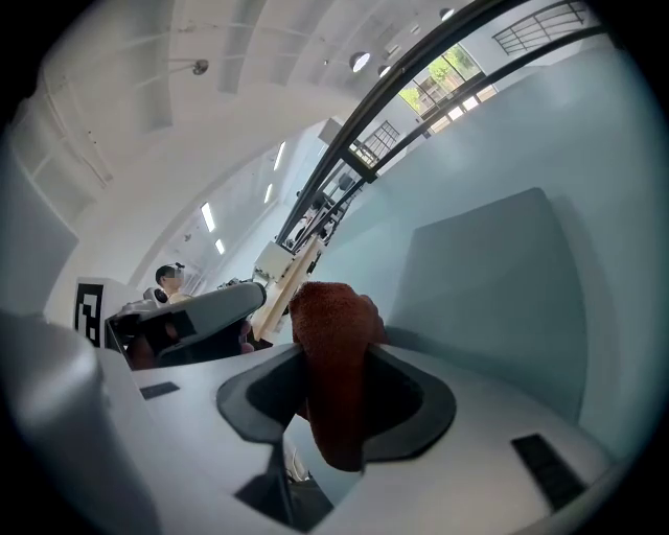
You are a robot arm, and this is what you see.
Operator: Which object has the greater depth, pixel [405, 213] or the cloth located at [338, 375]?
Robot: pixel [405, 213]
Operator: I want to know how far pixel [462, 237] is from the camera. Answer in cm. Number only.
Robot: 13
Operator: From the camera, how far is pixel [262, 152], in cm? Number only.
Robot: 220
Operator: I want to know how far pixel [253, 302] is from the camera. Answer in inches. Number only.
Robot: 5
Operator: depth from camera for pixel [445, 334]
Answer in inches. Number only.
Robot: 4
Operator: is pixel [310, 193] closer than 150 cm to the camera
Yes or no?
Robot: Yes
